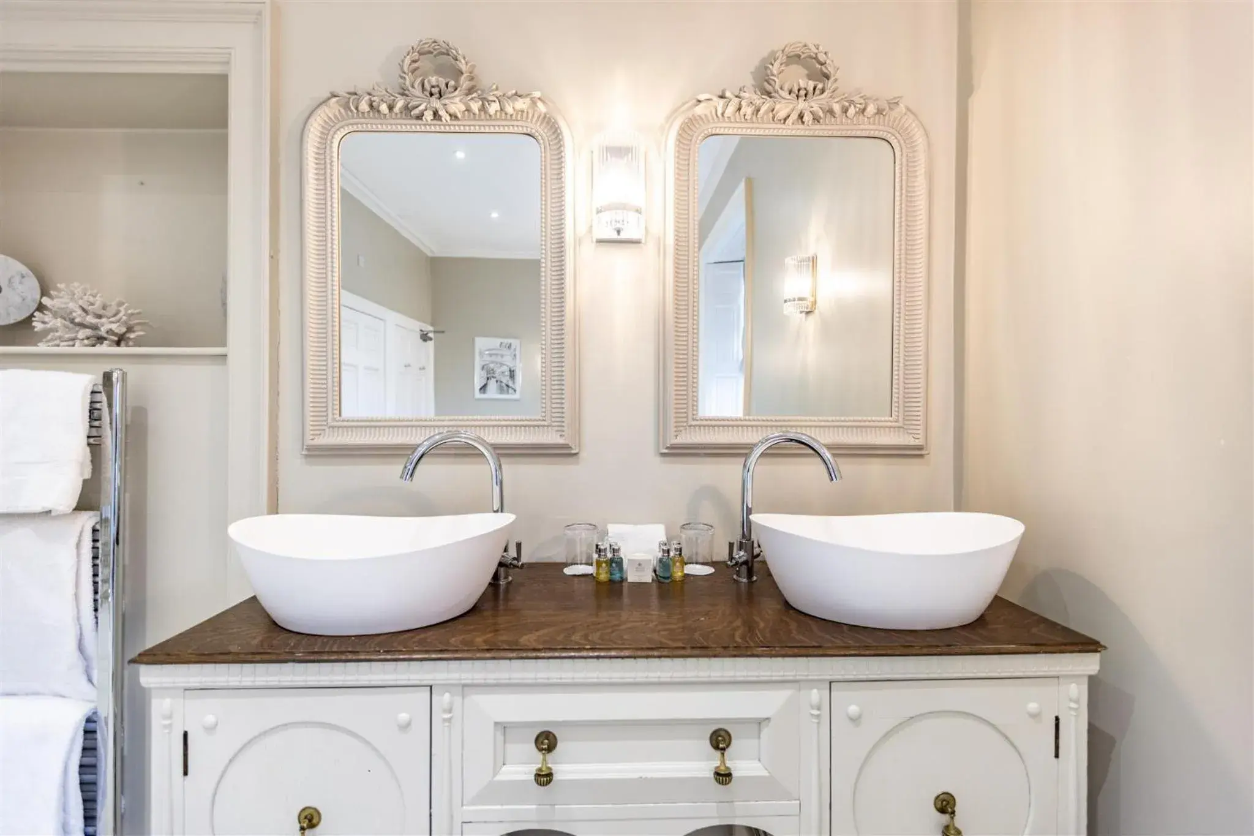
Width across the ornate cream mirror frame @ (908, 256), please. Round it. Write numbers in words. two feet
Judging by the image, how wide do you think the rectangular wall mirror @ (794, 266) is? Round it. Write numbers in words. two feet
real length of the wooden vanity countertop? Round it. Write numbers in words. five feet
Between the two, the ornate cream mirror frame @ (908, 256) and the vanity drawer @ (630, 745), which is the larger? the ornate cream mirror frame
